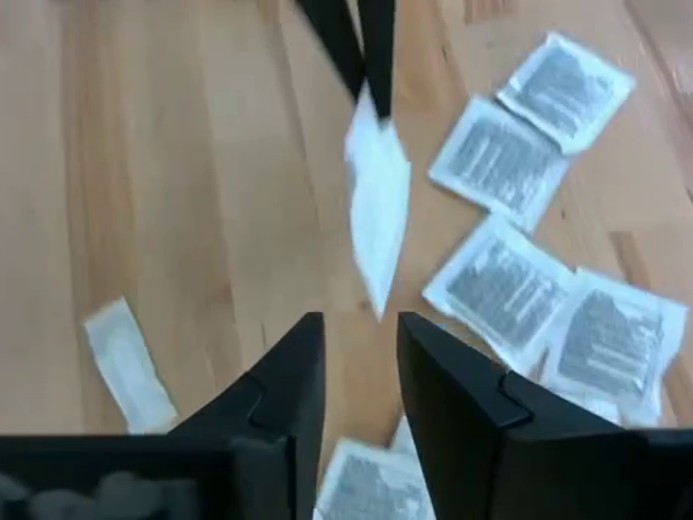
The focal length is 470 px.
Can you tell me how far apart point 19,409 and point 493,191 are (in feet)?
0.775

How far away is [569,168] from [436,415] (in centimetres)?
18.8

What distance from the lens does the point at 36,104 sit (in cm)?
24.4

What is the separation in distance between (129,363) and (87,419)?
0.029 meters

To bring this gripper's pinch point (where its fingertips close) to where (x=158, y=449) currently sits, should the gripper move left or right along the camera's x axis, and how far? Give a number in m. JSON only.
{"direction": "left", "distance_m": 0.020}

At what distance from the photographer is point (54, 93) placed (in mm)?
246

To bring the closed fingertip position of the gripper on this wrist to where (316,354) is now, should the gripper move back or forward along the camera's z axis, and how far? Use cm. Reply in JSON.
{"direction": "back", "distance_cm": 2.7}

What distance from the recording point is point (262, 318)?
0.212m

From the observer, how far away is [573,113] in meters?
0.236

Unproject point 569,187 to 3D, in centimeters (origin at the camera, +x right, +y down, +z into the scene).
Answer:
(10.5, -3.5, 22.8)

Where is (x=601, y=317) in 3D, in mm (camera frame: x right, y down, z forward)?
(111, 25, 210)

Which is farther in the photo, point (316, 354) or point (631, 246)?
point (631, 246)

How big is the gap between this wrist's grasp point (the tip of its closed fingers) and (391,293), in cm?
10.6

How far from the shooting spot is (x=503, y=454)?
61 mm

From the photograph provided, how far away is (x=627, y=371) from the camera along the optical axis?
0.203 m

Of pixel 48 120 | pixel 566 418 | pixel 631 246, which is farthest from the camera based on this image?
pixel 48 120

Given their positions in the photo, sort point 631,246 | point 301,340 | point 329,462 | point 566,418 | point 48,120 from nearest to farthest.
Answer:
point 566,418, point 301,340, point 329,462, point 631,246, point 48,120

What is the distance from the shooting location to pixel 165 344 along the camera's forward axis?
20.9cm

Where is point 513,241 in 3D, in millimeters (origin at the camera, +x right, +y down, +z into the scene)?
(76, -8, 220)

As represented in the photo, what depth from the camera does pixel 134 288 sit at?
0.216m

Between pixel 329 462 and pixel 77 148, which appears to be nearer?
pixel 329 462

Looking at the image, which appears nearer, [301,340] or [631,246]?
[301,340]

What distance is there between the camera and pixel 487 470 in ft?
0.215

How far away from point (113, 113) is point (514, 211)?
208mm

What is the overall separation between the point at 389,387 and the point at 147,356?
107 mm

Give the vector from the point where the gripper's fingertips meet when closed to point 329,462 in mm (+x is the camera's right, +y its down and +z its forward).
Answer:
(-13, 65, 86)

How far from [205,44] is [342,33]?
13.2 cm
